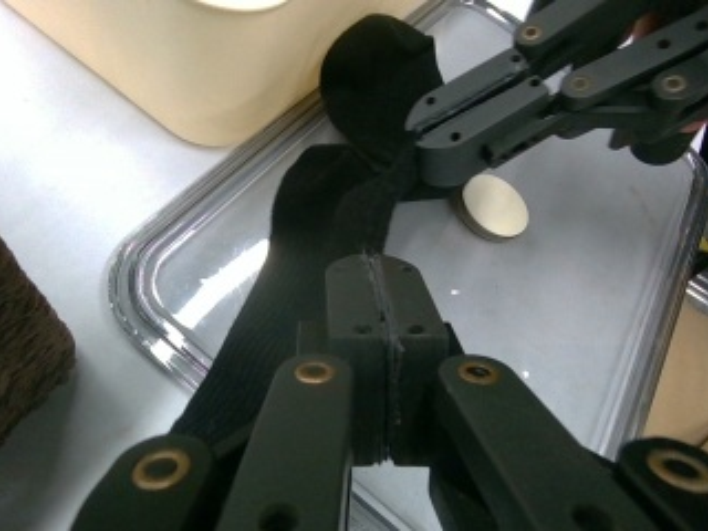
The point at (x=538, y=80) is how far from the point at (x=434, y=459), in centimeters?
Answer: roughly 11.2 centimeters
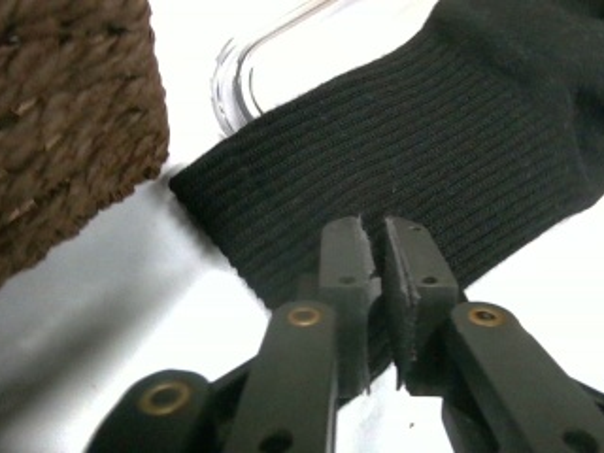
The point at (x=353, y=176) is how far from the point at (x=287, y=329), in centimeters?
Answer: roughly 4.9 centimeters
